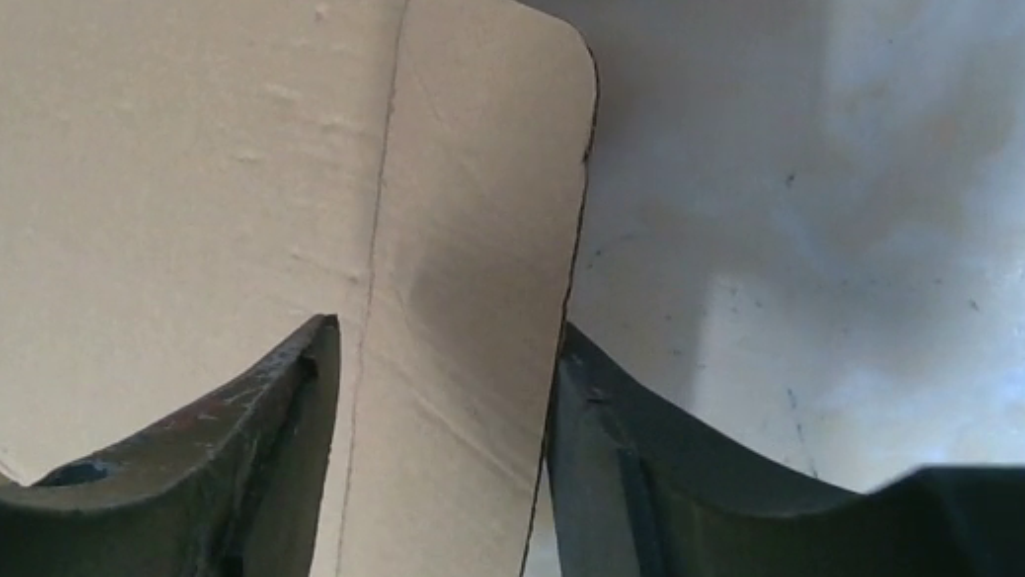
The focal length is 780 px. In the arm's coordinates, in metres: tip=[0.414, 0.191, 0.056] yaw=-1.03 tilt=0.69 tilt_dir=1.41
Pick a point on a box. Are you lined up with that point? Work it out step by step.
Box: pixel (158, 97)
Spot straight below the gripper: (451, 318)
Gap right in the image ≈ -0.094 m
Gap up in the image ≈ 0.027 m
Image right, in the arm's axes = (cos(yaw), sin(yaw)) = (cos(-1.03), sin(-1.03)) = (0.515, -0.857)
Image up, in the arm's axes = (-sin(yaw), cos(yaw)) = (0.857, 0.515)
Move = gap right × image right + gap up × image up = -0.094 × (0.515, -0.857) + 0.027 × (0.857, 0.515) = (-0.025, 0.094) m
New position = tip + move = (0.414, 0.191) + (-0.025, 0.094) = (0.389, 0.285) m
Distance to move = √((-0.025)² + 0.094²) = 0.097 m
Lined up (within 0.02 m)? 0.097 ≥ 0.02, so no
